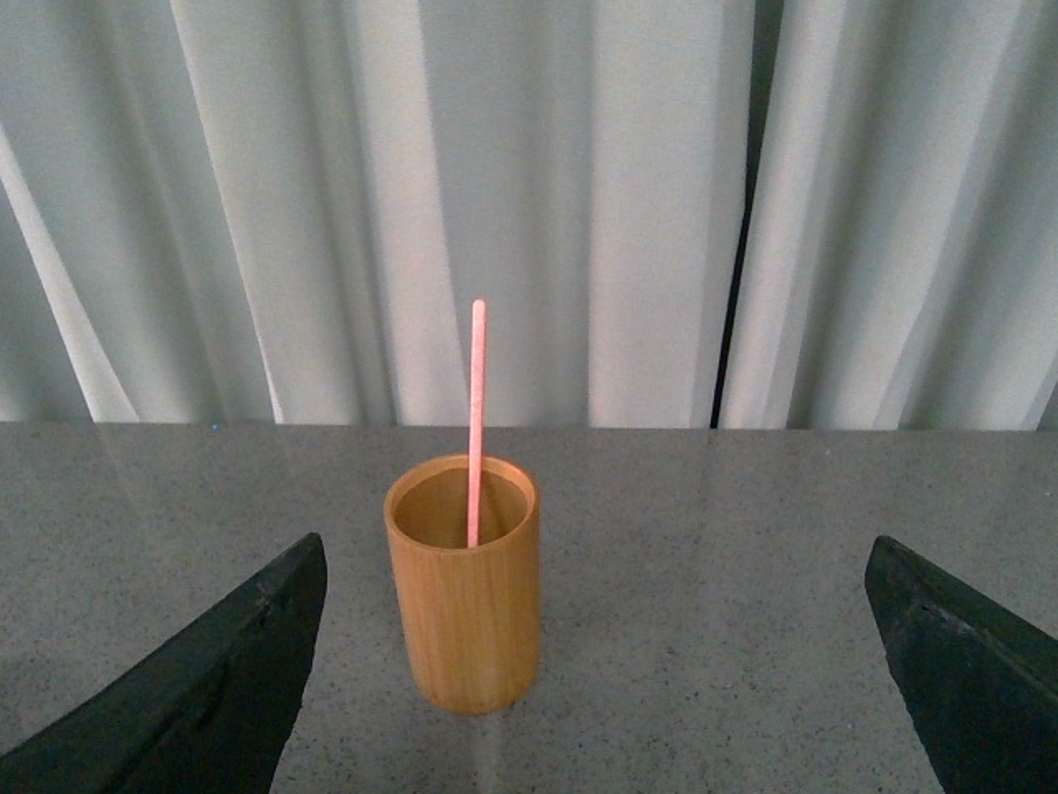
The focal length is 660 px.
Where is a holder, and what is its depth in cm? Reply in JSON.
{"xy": [465, 622], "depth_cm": 33.7}
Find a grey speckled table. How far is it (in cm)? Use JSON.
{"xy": [744, 660], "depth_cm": 41.0}
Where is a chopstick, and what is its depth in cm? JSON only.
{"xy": [475, 412], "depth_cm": 36.9}
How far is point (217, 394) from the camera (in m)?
0.71
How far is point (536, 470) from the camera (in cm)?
58.8
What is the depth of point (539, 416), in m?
0.68
